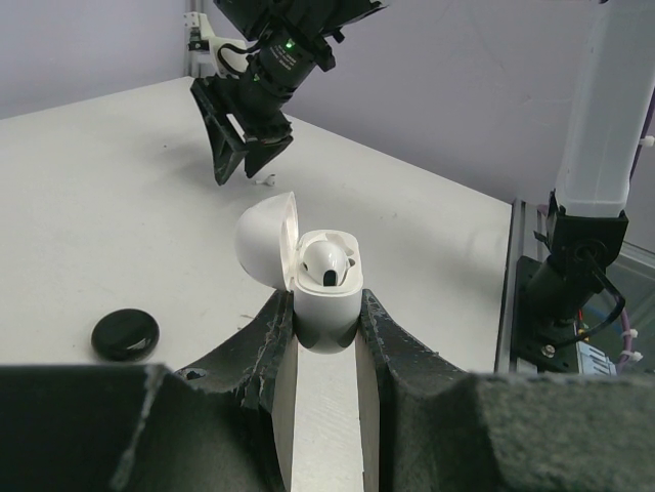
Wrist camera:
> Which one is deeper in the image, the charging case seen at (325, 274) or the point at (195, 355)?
the point at (195, 355)
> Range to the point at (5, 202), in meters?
0.422 meters
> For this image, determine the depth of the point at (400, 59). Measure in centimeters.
70.7 centimeters
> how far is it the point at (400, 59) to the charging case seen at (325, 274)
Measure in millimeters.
699 millimeters
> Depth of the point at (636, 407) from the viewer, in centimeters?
3.2 centimeters
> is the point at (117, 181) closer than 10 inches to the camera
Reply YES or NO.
NO
